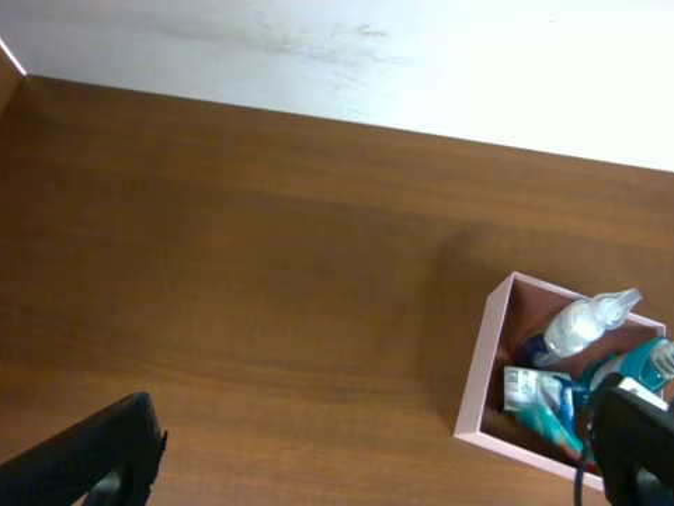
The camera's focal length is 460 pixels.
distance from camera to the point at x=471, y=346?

58.1 cm

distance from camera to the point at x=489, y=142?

72.5 cm

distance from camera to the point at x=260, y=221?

65.4 cm

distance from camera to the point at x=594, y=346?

57.5 cm

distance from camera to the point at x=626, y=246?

64.9 cm

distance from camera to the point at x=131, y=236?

64.0 cm

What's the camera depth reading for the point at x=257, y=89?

70.7 cm

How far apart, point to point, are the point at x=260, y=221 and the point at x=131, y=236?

17.0 cm

